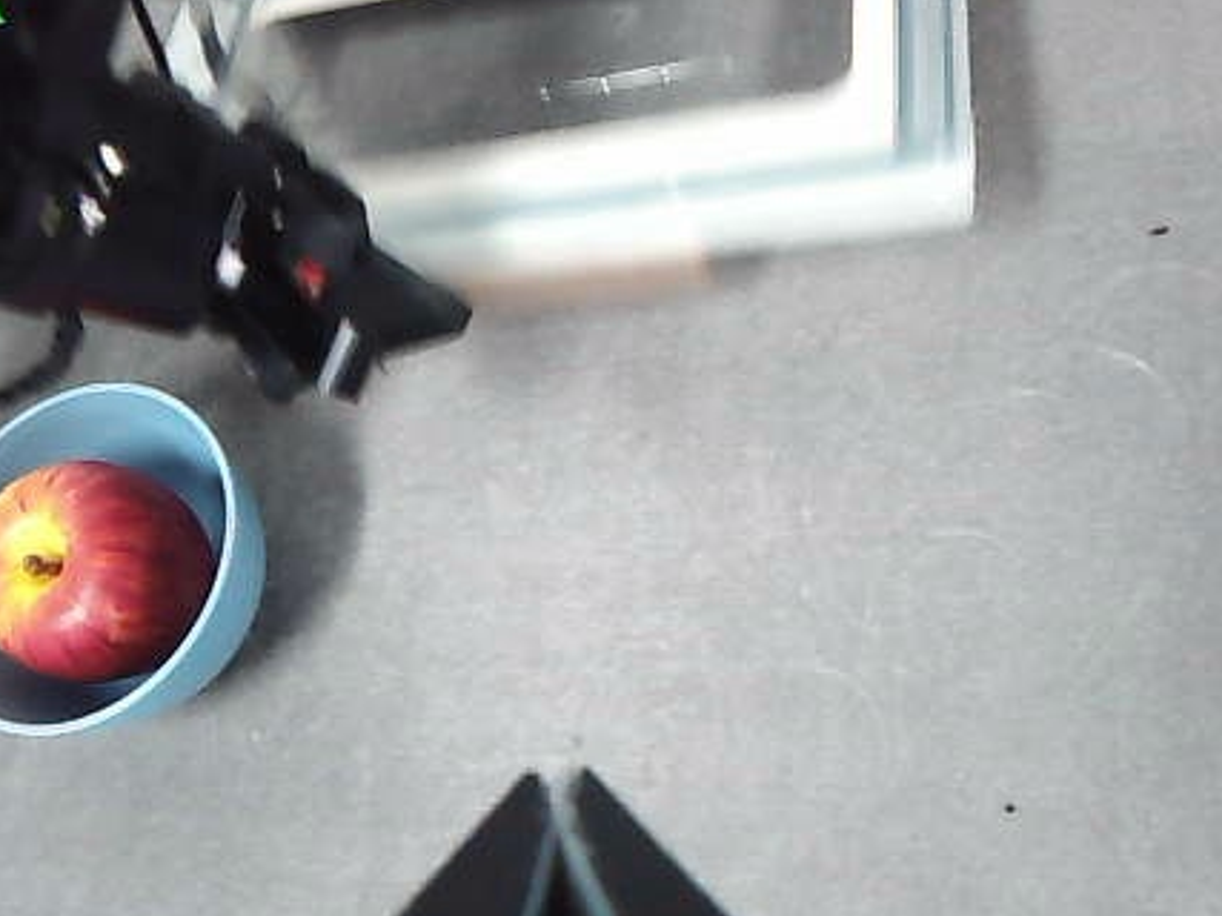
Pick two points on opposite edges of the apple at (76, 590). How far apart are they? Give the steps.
True size ≈ 7.0 cm
Edge pixels: (38, 667), (136, 470)
Size in pixels = √((136 - 38)² + (667 - 470)²) = 220 px
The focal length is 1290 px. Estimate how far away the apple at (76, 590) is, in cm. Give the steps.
Distance from the camera = focal length · true size / size in pixels = 1290 · 7.0 / 220 = 41.0 cm
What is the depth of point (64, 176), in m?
0.312
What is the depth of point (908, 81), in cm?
42.2
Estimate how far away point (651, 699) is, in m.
0.408
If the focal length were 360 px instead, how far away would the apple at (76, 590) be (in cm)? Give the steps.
Distance from the camera = focal length · true size / size in pixels = 360 · 7.0 / 220 = 11.5 cm
